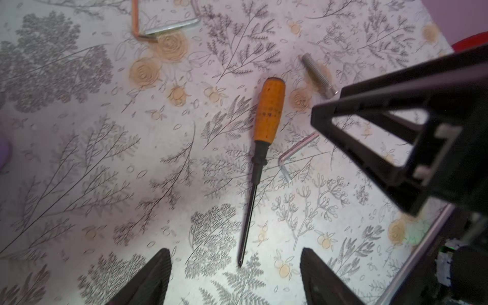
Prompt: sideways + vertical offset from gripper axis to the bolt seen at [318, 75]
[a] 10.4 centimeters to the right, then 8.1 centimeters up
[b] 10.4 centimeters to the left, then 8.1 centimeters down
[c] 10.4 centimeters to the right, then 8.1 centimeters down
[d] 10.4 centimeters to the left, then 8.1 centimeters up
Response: [a]

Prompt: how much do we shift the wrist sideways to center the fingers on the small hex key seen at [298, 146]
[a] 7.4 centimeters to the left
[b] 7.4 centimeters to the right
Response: [b]

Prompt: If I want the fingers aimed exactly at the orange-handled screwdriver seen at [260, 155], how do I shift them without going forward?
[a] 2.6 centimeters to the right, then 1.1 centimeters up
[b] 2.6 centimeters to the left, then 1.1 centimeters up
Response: [a]

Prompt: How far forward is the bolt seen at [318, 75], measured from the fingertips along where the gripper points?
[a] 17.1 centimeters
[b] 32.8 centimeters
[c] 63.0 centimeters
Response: [a]

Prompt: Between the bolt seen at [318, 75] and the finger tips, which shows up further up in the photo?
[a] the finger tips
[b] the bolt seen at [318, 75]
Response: [b]

